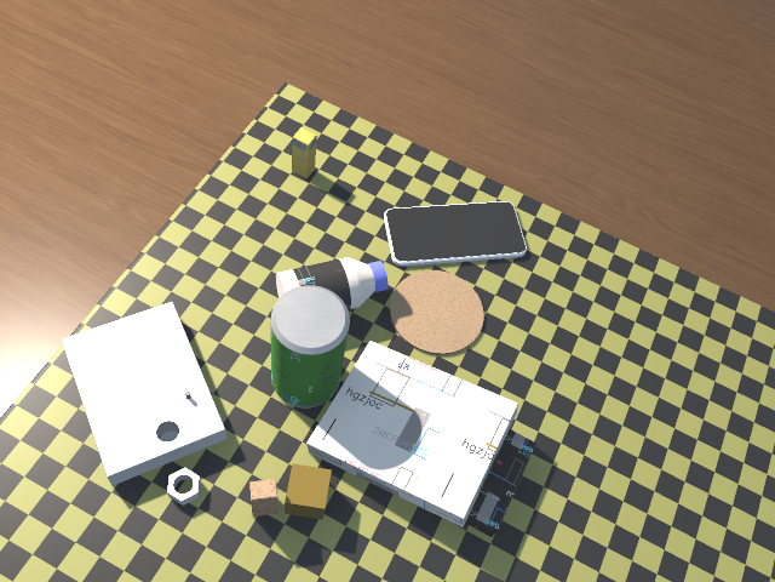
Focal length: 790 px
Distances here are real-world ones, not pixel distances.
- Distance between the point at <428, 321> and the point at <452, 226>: 123 millimetres
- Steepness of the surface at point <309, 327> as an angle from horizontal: 0 deg
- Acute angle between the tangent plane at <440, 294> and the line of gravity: 90 deg
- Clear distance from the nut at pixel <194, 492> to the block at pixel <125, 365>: 15 millimetres
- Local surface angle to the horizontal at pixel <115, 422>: 0 deg
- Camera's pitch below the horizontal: 58 deg
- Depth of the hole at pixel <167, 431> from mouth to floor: 24 millimetres
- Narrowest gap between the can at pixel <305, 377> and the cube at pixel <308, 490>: 64 millimetres
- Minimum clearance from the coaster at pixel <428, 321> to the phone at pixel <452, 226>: 9 millimetres
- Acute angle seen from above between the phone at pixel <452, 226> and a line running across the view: 10 deg
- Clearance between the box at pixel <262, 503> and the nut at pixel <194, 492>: 45 millimetres
